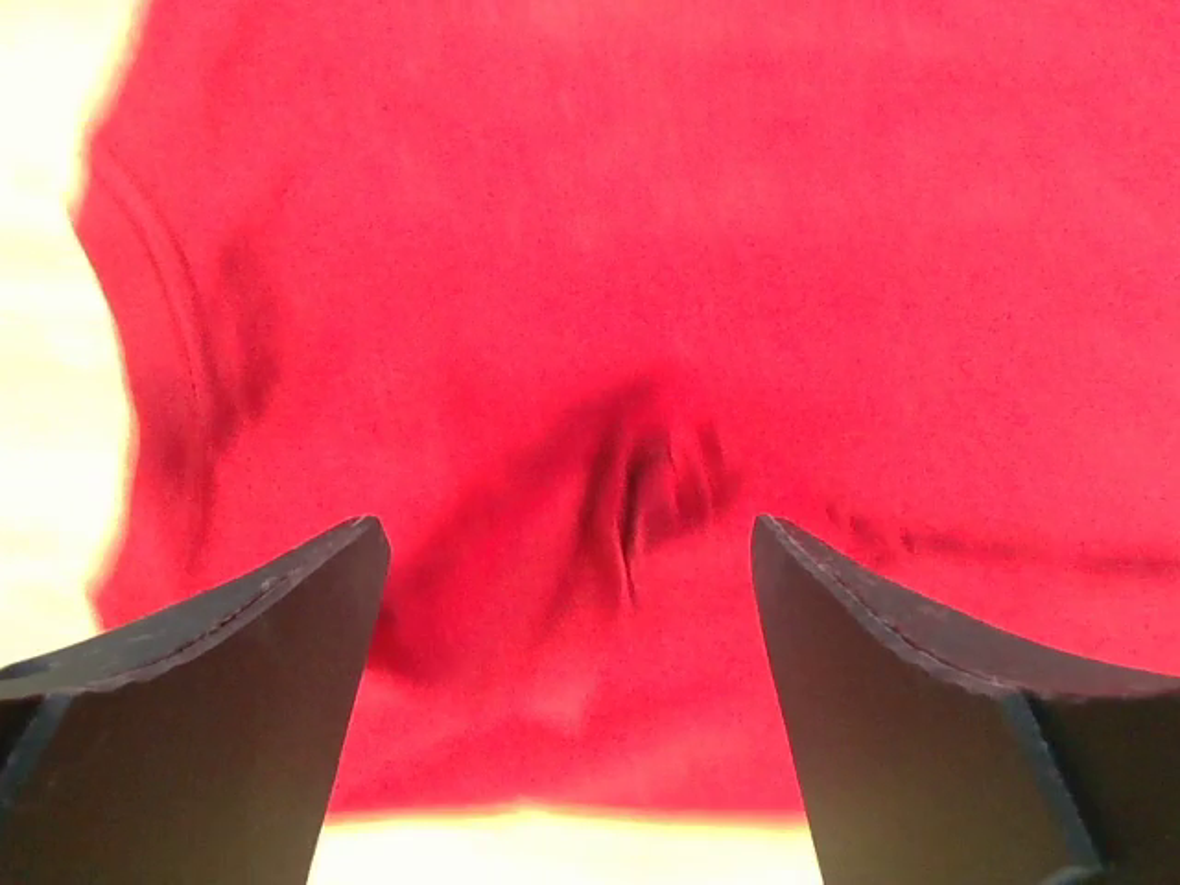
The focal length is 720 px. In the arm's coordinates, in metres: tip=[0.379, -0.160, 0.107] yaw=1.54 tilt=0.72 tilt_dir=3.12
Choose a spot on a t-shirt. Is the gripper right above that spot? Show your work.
T-shirt: at (563, 286)
Spot straight below the gripper: (578, 456)
Gap right in the image ≈ -0.005 m
Gap up in the image ≈ 0.055 m
Image right, in the arm's axes = (cos(yaw), sin(yaw)) = (cos(1.54), sin(1.54)) = (0.031, 1.000)
Image up, in the arm's axes = (-sin(yaw), cos(yaw)) = (-1.000, 0.031)
Move = gap right * image right + gap up * image up = -0.005 * (0.031, 1.000) + 0.055 * (-1.000, 0.031) = (-0.055, -0.003) m
Target = tip + move = (0.379, -0.160) + (-0.055, -0.003) = (0.324, -0.163) m
Length of the move = sqrt((-0.055)^2 + (-0.003)^2) = 0.055 m
Lined up (within 0.02 m)? 0.055 >= 0.02, so no
